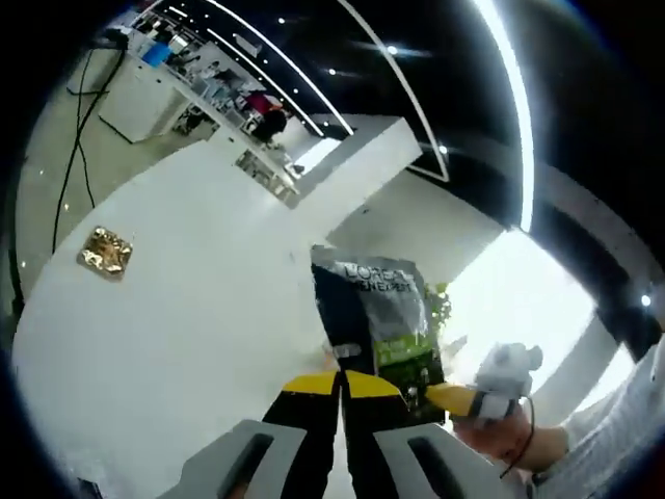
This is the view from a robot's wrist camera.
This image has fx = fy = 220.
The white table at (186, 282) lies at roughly twenty-two centimetres from the camera.
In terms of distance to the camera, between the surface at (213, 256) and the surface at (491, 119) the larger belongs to the surface at (491, 119).
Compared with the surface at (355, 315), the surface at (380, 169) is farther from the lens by two hundred sixty centimetres.
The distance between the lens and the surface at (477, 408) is fourteen centimetres.
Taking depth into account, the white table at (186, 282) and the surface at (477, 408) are thirty-four centimetres apart.
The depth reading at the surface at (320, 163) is two hundred eighty-seven centimetres.
